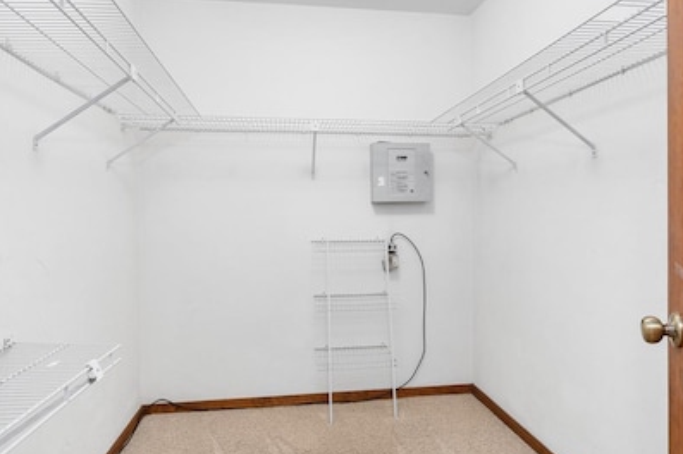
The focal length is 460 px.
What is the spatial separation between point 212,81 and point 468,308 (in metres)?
2.22

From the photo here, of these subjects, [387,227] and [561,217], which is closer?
[561,217]

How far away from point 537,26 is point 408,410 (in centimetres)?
229

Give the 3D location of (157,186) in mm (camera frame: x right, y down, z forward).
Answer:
(-1117, -249, 2856)

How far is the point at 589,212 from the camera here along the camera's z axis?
1.90m

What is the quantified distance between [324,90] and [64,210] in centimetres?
164

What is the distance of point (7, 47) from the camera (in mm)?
1456

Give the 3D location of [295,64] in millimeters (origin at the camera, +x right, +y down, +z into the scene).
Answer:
(-286, -1030, 2898)

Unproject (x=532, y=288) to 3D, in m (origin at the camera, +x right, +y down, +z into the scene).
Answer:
(1.01, 0.32, 2.36)

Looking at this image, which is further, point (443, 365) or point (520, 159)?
point (443, 365)

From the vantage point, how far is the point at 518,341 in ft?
8.19

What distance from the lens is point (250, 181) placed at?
291cm

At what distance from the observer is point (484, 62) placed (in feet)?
9.34

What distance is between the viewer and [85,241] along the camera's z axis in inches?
82.2

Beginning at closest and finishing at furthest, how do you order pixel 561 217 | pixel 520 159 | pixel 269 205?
pixel 561 217 → pixel 520 159 → pixel 269 205

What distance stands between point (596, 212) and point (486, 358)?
4.52 feet

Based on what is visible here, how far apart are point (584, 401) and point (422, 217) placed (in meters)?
1.46

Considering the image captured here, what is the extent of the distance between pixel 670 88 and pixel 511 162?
165cm

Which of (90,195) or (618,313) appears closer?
(618,313)

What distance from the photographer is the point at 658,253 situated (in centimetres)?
152

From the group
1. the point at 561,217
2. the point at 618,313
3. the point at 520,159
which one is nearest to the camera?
the point at 618,313

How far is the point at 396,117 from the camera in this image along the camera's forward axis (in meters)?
2.98

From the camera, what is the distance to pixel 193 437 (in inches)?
99.7
